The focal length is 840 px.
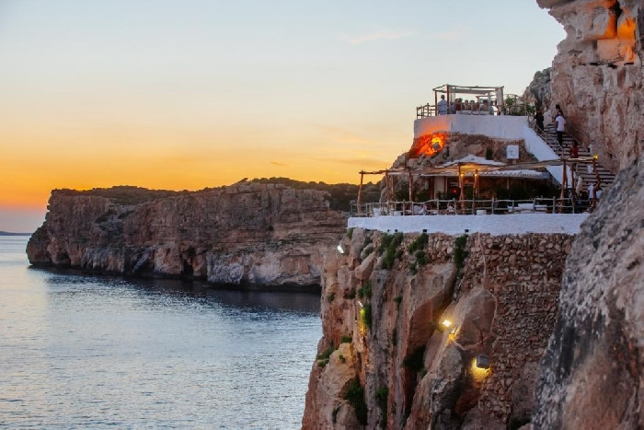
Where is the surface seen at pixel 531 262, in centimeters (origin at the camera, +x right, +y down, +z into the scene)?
(526, 120, 2109)

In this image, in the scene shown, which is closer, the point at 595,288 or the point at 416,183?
the point at 595,288

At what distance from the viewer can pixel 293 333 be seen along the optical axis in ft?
231

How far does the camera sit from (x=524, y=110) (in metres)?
36.5

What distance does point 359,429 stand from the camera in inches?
1053

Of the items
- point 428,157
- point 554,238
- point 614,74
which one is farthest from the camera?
point 428,157

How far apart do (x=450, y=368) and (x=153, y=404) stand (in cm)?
3014

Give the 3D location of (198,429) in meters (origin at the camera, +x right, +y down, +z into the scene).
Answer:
(-6.19, 10.72, 42.00)

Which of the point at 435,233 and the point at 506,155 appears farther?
the point at 506,155

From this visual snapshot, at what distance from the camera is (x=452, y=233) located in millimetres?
22812

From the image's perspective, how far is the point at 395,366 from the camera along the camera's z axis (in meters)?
23.8

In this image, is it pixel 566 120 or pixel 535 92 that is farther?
pixel 535 92

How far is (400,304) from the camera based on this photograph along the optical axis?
2386cm

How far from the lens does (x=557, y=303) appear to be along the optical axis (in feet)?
67.5

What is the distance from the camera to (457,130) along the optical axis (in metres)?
34.2

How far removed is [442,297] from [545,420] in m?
10.1

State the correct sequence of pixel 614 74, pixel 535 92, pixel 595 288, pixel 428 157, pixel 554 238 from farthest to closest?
pixel 535 92 → pixel 428 157 → pixel 614 74 → pixel 554 238 → pixel 595 288

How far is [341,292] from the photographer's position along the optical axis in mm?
31797

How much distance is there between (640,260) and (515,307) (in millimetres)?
9996

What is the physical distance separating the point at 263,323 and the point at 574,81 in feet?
164

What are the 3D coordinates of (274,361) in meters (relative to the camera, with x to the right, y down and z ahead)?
(-3.30, 10.18, 58.44)

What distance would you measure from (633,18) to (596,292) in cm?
1545

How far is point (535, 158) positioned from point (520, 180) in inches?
129
